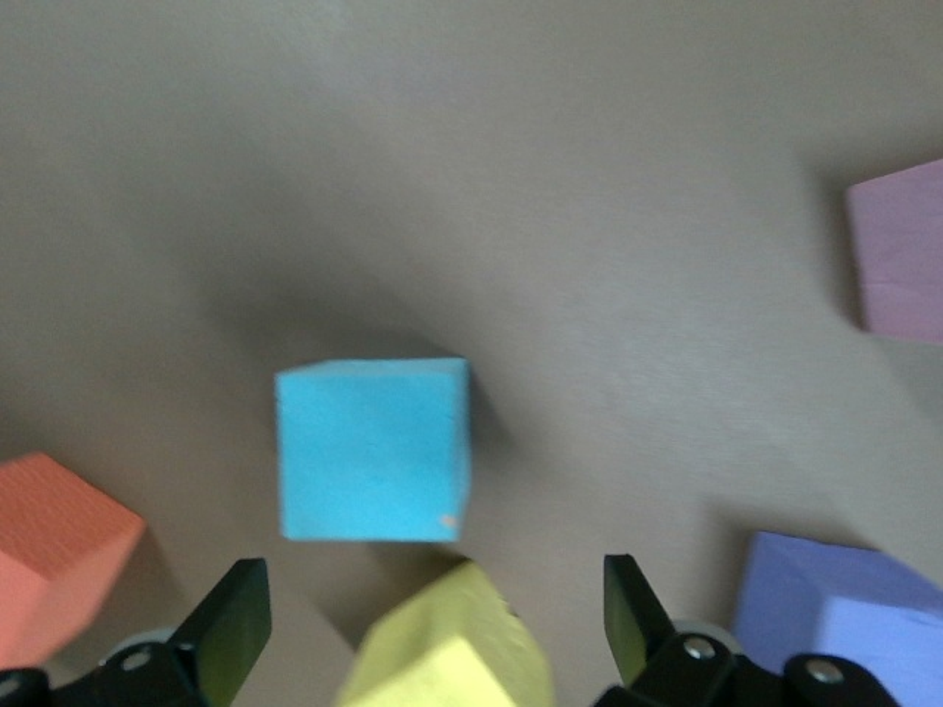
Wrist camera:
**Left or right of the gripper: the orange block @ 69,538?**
Left.

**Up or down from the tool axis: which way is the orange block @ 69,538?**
Down.

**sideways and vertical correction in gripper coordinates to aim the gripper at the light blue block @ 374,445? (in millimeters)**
Left 22 mm and up 27 mm.

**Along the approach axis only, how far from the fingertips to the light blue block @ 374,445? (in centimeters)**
2.7 cm.

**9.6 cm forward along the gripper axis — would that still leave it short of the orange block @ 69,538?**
No.

